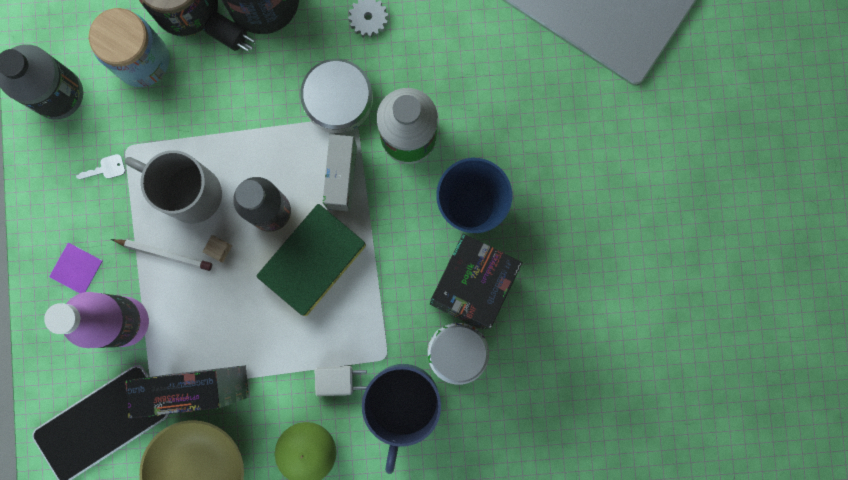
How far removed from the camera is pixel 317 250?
1277 mm

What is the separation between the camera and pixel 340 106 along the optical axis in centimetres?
129.0

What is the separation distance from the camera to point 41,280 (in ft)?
4.297

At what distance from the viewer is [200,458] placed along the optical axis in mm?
1288

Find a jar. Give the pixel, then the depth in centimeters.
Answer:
(128, 47), 122.2 centimeters

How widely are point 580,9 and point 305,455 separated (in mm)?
622

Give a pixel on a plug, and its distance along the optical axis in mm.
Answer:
(336, 381), 1277 mm

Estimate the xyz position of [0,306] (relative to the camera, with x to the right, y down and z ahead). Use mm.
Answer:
(-782, 123, 2019)

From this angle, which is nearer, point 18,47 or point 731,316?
point 18,47

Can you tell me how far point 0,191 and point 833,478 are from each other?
1.522m

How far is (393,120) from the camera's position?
1.186m

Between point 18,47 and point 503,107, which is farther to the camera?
point 503,107

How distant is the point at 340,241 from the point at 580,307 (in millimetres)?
297

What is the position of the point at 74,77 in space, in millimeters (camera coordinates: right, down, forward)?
(-417, -194, 1304)

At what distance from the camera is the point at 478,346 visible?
45.83 inches

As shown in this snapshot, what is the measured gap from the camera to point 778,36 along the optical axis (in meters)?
1.337

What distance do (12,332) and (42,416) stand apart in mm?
106

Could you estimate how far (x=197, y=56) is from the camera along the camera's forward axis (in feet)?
4.375
